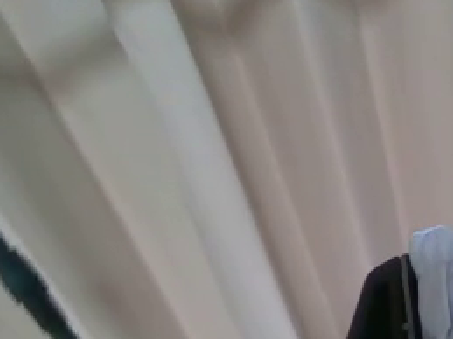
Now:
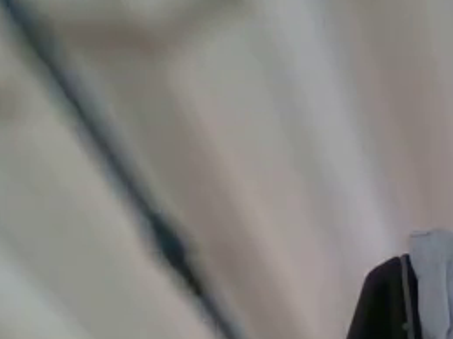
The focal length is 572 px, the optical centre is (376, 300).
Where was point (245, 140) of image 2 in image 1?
[137, 183]
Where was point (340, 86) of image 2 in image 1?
[219, 140]
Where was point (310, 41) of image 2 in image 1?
[187, 97]
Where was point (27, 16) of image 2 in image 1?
out of view
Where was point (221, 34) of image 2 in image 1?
[110, 82]
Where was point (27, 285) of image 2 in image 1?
out of view
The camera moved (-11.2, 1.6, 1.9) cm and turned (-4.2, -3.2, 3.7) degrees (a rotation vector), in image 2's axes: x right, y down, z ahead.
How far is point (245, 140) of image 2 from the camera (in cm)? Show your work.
Match in image 1: (137, 183)
Lens distortion: small
Without the rotation = (137, 183) rotated by (4.2, 3.2, -3.7) degrees = (162, 156)
Shift in x = 162 - 245 = -83 px
Pixels from centre = 162 - 376 = -214 px
Depth = (focal length * move right - pixels from centre * move ahead) / shift = (572 * (-11.2) - (-214) * 1.9) / (-83) = (-6406.4 - (-406.6)) / (-83) = -5999.8 / (-83) = 72.3 cm
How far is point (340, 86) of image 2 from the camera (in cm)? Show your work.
Match in image 1: (219, 140)
Lens distortion: small
Without the rotation = (219, 140) rotated by (4.2, 3.2, -3.7) degrees = (238, 106)
Shift in x = 238 - 340 = -102 px
Pixels from centre = 238 - 376 = -138 px
Depth = (focal length * move right - pixels from centre * move ahead) / shift = (572 * (-11.2) - (-138) * 1.9) / (-102) = (-6406.4 - (-262.2)) / (-102) = -6144.2 / (-102) = 60.2 cm
